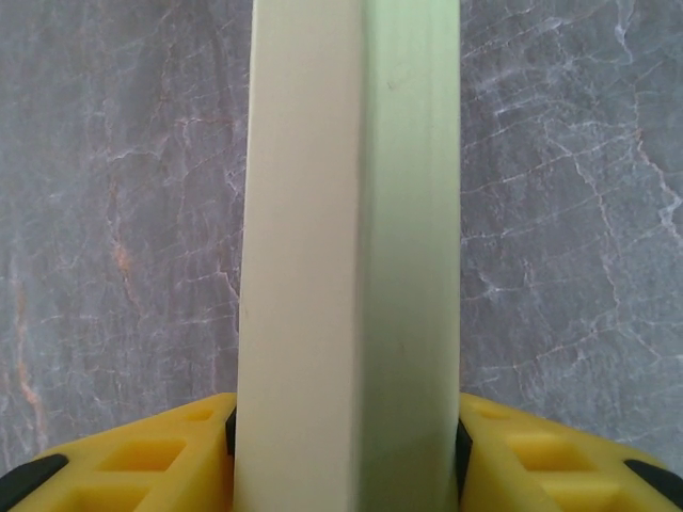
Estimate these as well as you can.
**How far is the spot at column 72, row 82 beyond the box located at column 351, row 245 as seen from the camera, in inches?**
8.1 inches

**How far is the spot at column 541, row 30 beyond the spot at column 267, row 287 as seen from the camera, in inches?**
3.1 inches

**The spot at column 302, row 293 is how far from the camera, in inches?**
2.8 inches

**What depth would a depth sensor at the camera report for the spot at column 376, row 174, in inches?**
2.8 inches

**The spot at column 443, row 457 — depth, in inches?**
2.8 inches

